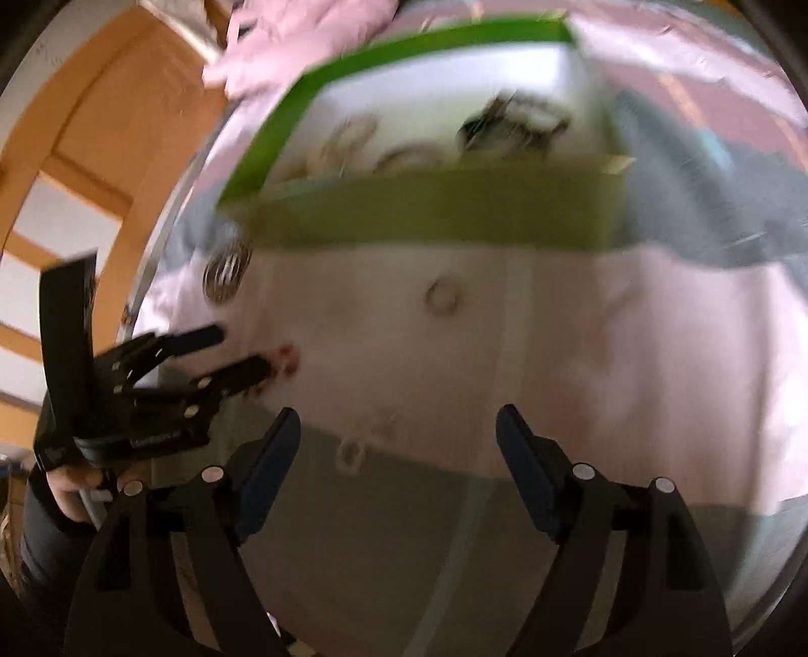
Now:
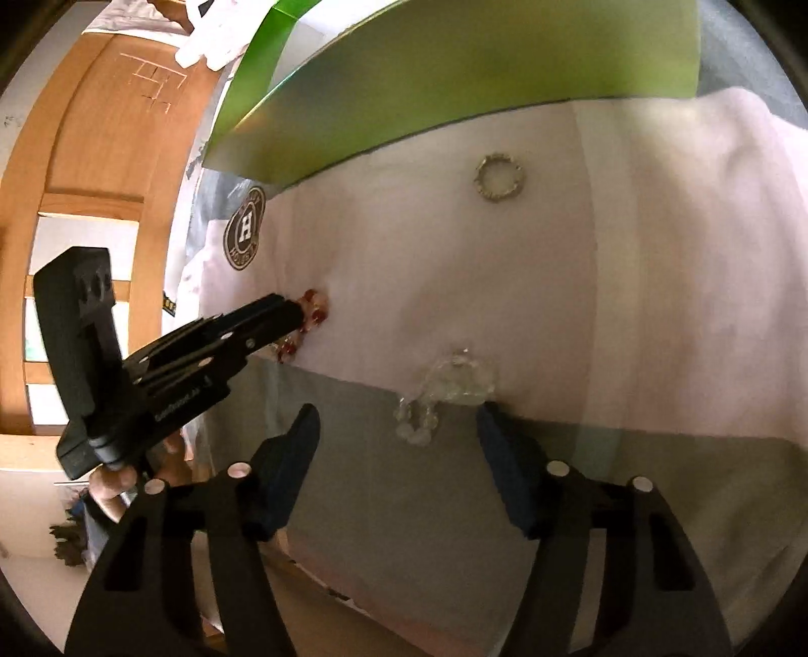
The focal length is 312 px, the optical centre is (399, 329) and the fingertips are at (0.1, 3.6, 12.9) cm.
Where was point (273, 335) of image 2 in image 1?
[244, 384]
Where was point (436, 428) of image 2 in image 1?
[364, 466]
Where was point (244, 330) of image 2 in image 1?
[220, 378]
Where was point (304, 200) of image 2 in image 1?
[286, 267]
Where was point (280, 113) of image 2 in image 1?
[281, 205]
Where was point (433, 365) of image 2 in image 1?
[369, 420]
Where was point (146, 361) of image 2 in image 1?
[119, 369]
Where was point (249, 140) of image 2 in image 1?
[249, 207]
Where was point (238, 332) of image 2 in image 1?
[215, 379]
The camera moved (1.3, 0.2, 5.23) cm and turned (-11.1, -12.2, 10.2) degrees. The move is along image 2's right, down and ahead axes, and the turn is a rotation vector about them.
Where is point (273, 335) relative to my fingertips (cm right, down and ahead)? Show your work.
Same point in image 1: (244, 384)
Lens distortion: too large to triangulate
Estimated depth: about 17.1 cm
Right of the camera: about -7.3 cm
Down from the camera: about 0.4 cm
From the fingertips = (right, down, depth) - fingertips = (-7.3, 0.4, 17.1) - (0.1, 3.6, 12.9) = (-7.4, -3.2, 4.2) cm
Would closing now pinch that exact spot? no
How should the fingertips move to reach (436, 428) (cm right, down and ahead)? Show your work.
Same point in image 1: (364, 466)
Lens distortion: too large to triangulate
Estimated depth: about 13.1 cm
Right of the camera: about 1.6 cm
Down from the camera: about 4.3 cm
From the fingertips = (right, down, depth) - fingertips = (1.6, 4.3, 13.1) - (0.1, 3.6, 12.9) = (1.5, 0.7, 0.2) cm
Would closing now pinch that exact spot? yes
